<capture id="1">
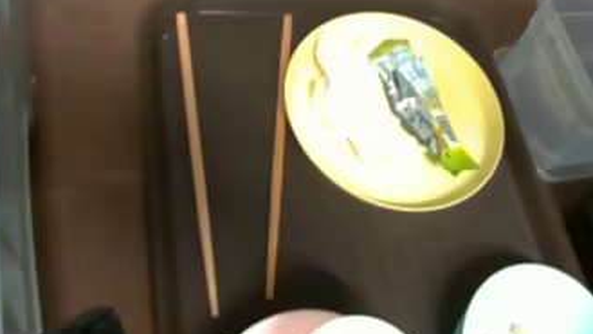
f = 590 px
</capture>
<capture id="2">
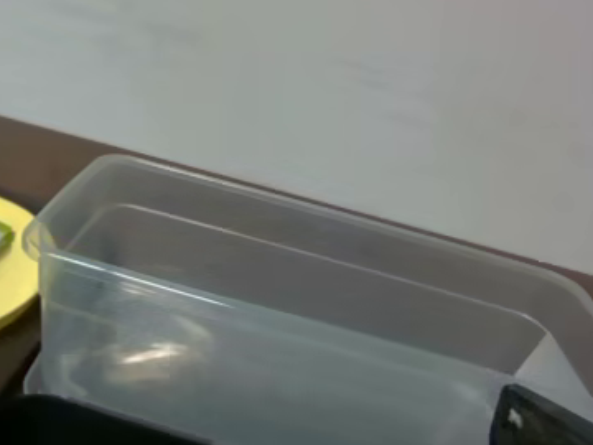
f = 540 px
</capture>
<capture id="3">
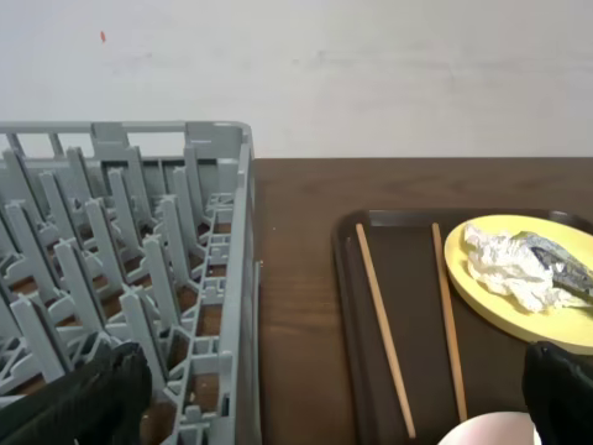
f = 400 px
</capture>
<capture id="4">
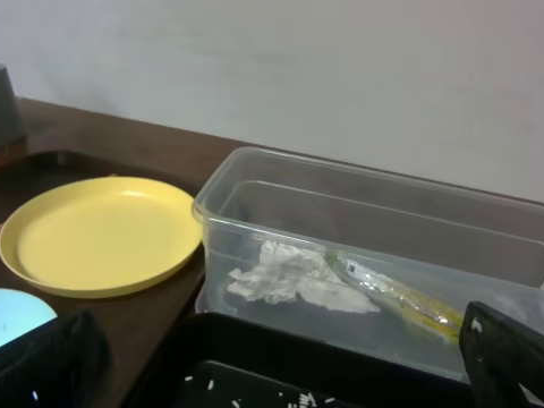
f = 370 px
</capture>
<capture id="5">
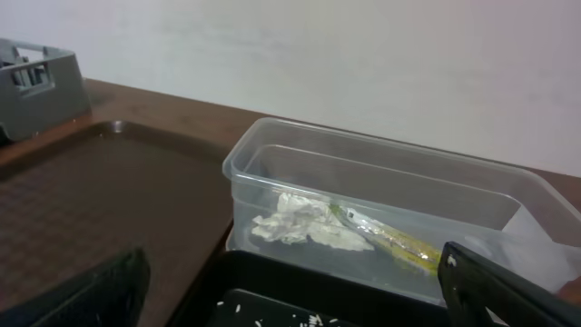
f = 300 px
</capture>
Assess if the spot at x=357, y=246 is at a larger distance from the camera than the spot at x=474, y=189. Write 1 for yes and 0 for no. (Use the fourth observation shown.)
0
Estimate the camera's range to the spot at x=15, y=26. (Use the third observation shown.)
20 inches
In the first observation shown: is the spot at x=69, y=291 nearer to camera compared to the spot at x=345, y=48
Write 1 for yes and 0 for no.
1
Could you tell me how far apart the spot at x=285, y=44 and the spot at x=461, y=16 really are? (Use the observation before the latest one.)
9 inches
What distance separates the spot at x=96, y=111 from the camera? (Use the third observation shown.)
23 inches
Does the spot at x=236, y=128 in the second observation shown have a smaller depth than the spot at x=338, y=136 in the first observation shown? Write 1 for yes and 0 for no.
0
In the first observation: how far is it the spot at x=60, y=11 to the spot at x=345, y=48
9 inches
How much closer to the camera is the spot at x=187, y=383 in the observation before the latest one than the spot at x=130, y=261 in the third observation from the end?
6 inches
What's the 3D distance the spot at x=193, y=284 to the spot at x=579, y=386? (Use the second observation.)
10 inches
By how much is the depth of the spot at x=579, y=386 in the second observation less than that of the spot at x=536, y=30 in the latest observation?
5 inches
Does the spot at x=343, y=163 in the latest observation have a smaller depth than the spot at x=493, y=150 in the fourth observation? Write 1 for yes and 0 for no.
1
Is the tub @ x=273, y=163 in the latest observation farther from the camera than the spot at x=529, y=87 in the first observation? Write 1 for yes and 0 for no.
0
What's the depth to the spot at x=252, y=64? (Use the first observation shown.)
19 inches
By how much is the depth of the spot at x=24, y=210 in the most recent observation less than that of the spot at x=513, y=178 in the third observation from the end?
9 inches
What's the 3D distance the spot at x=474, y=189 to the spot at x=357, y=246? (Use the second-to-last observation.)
12 inches
